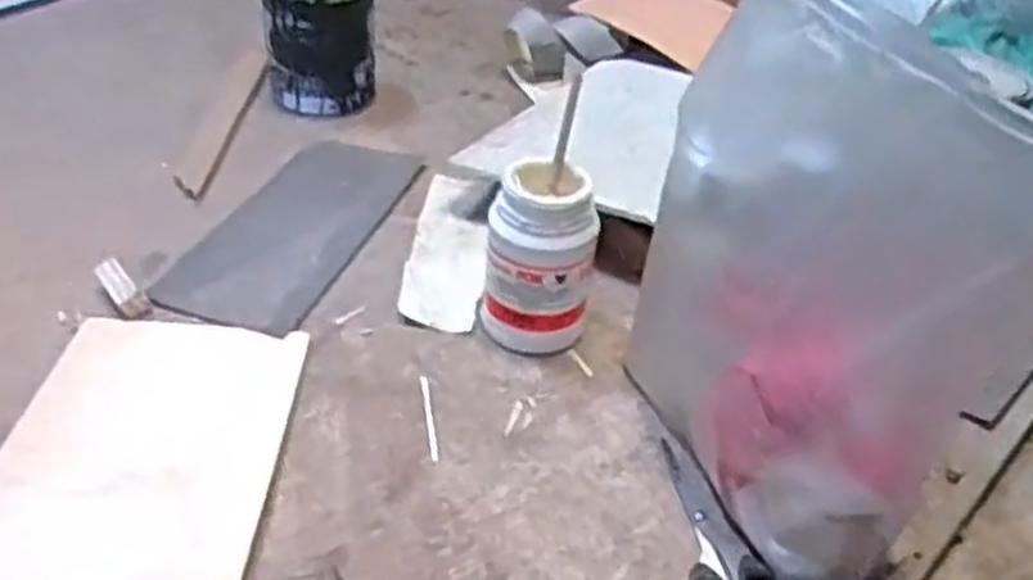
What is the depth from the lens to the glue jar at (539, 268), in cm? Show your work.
Edge pixels: (549, 159), (522, 353)
True size across the view ≈ 14.4 cm
Apparent size = √((549 − 522)² + (353 − 159)²) = 196 px
Focal length ≈ 980 px
Depth = focal length × true size / apparent size = 980 × 14.4 / 196 = 72.0 cm
